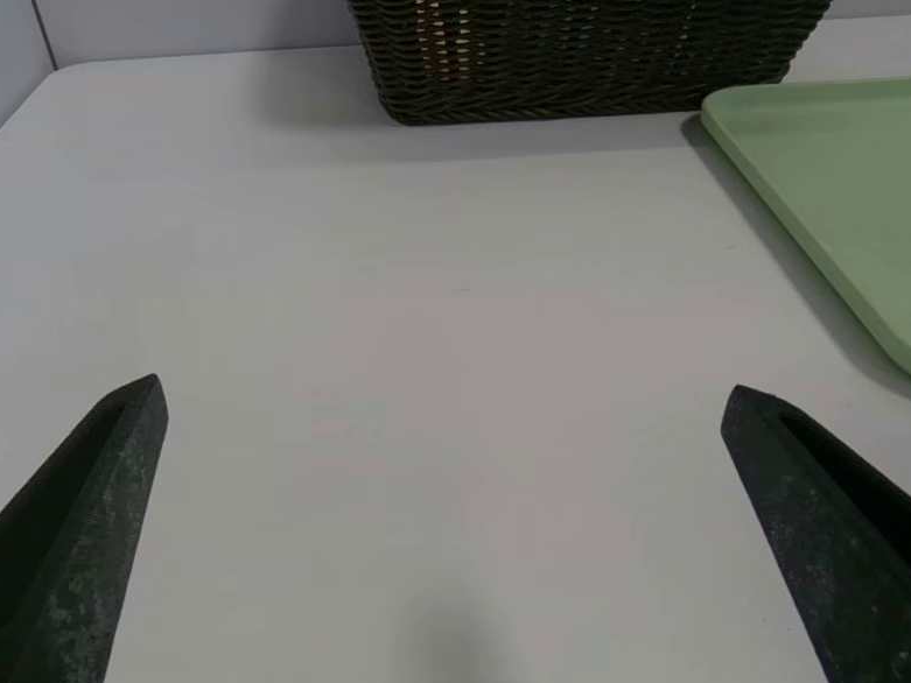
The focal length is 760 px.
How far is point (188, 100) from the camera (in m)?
0.50
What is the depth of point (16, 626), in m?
0.07
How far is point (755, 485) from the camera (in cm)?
11.4
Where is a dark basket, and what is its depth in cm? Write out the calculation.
Pixel: (584, 58)
Edge pixels: (369, 62), (791, 62)
Apparent size = 791 - 369 = 422 px
Physical size ~ 23.9 cm
Depth = focal length * physical size / apparent size = 760 * 23.9 / 422 = 43.0 cm
